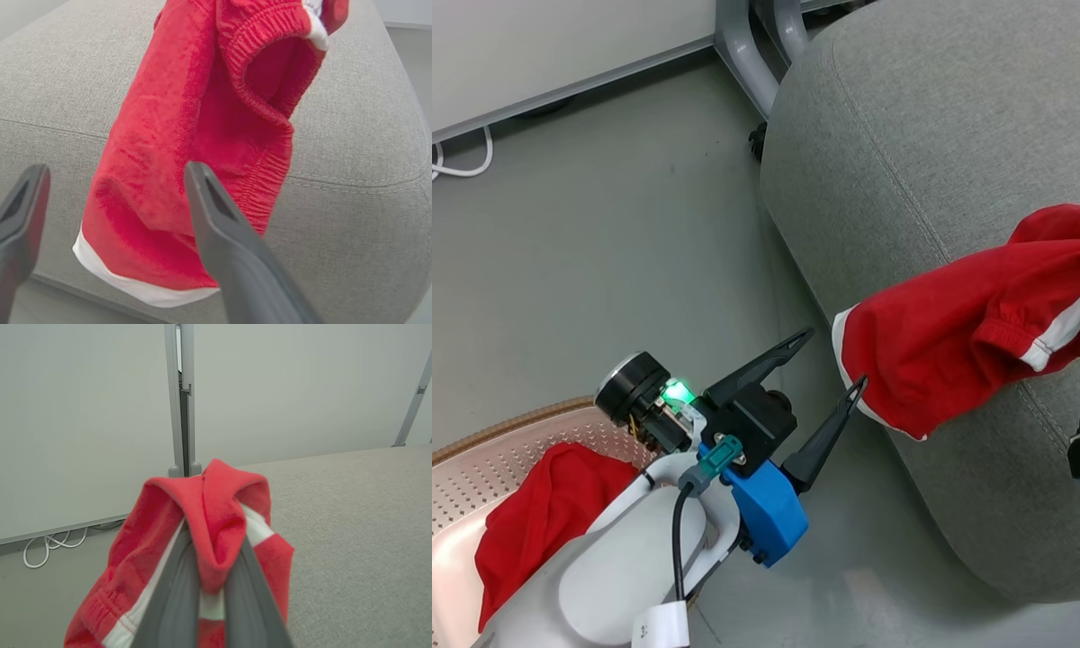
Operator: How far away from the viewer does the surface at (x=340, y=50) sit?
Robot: About 418 millimetres
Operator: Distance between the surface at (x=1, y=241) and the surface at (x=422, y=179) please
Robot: About 319 millimetres
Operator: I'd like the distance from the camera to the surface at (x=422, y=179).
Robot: About 318 millimetres
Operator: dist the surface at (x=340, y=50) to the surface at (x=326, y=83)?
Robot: About 78 millimetres
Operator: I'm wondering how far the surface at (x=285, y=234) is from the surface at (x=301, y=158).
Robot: About 62 millimetres
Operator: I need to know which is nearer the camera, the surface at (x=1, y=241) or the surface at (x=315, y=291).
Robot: The surface at (x=1, y=241)
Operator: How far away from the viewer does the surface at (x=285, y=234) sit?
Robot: About 304 millimetres
